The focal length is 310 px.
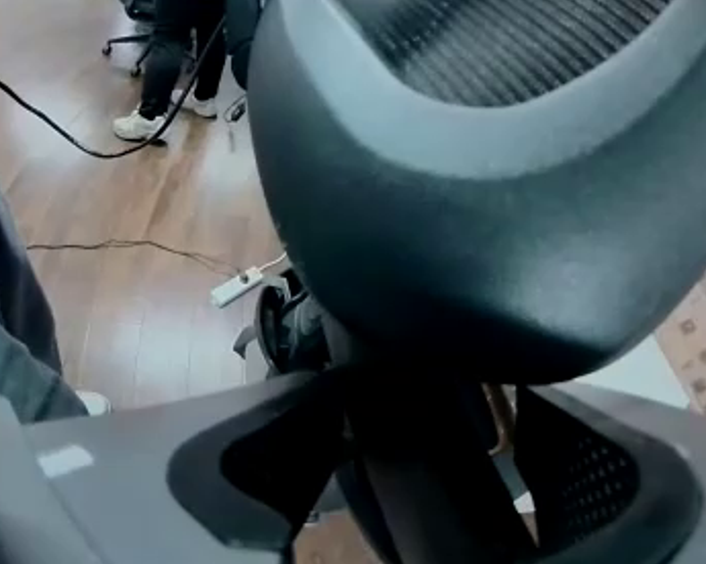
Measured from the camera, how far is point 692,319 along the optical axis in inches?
22.20

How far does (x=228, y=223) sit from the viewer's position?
1333 mm

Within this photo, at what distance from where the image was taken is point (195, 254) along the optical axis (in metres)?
1.196

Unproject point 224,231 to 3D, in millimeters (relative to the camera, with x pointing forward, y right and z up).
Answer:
(1300, -546, 195)

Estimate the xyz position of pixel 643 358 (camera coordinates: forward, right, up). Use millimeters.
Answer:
(642, 794, -265)

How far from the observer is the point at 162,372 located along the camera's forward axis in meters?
0.935

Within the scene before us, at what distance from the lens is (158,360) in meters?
0.950

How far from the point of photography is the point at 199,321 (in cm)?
106.5

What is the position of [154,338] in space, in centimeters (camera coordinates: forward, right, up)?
(97.7, -63.8, -19.4)

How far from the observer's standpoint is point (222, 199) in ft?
4.563

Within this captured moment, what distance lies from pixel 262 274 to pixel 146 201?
1.941 ft

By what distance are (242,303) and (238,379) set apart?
27.6cm

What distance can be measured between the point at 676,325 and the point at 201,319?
1508 millimetres

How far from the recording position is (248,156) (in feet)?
5.302

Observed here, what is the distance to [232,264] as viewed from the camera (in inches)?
48.59
